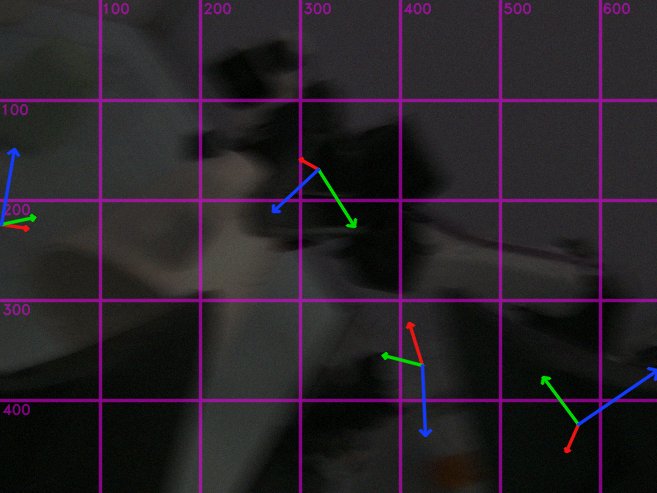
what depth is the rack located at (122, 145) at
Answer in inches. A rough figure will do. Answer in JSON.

{"value_in": 22}

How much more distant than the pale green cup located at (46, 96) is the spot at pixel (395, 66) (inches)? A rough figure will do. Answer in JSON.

{"value_in": 13}

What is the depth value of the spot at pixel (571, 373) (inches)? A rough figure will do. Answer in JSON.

{"value_in": 3}

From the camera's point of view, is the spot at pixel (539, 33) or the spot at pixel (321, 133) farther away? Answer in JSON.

{"value": "spot at pixel (539, 33)"}

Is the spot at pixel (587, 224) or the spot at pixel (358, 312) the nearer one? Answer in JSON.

{"value": "spot at pixel (587, 224)"}

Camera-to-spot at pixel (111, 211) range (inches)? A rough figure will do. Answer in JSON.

{"value_in": 6}

